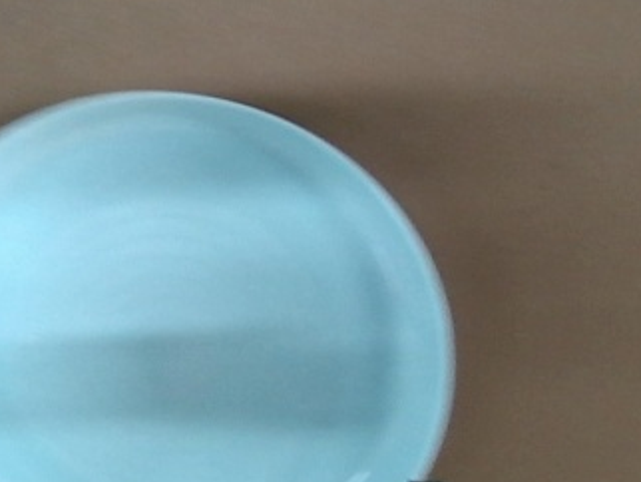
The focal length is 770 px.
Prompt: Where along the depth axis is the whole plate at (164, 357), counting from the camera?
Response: 26.1 cm

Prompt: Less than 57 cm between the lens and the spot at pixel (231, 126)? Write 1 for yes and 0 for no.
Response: 1

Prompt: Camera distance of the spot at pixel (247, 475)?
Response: 27.6 cm

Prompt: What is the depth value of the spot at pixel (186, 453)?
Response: 27.1 cm

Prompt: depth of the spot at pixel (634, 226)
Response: 26.4 cm

